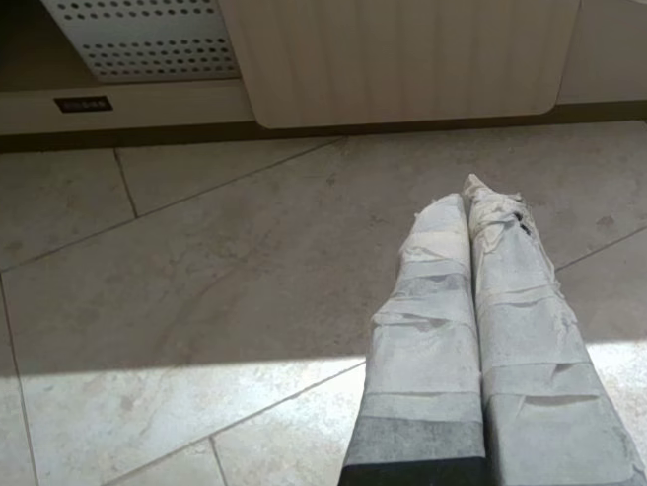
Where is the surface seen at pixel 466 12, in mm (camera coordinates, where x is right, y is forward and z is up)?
(167, 725, 270)

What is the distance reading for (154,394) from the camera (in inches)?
30.54

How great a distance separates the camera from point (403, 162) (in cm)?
90.8

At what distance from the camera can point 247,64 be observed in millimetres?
812

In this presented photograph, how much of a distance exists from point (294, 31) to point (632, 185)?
496 mm

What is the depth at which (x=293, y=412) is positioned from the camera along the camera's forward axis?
2.415 feet

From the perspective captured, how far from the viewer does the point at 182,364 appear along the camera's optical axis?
790 millimetres

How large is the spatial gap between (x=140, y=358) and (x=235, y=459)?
0.180m

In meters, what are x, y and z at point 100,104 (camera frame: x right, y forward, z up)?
(-0.300, 0.913, 0.189)

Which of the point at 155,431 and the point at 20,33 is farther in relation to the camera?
the point at 20,33

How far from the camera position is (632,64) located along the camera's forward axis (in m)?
0.791

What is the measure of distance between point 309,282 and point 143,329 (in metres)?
0.212

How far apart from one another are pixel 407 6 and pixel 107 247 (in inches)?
19.99

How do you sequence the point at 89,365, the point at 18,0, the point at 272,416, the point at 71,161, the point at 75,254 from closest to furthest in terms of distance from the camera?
the point at 272,416 → the point at 89,365 → the point at 75,254 → the point at 71,161 → the point at 18,0

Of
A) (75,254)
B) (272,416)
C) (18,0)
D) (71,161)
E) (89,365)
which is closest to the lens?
(272,416)

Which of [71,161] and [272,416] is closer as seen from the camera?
[272,416]

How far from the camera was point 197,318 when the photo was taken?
822mm

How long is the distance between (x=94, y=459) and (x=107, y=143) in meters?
0.465

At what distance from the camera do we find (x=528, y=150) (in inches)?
34.89

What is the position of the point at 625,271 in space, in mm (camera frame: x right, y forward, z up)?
(385, 761, -36)

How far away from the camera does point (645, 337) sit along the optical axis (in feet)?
2.328

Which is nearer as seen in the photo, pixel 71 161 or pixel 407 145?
pixel 407 145

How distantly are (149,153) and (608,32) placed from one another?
2.188 feet
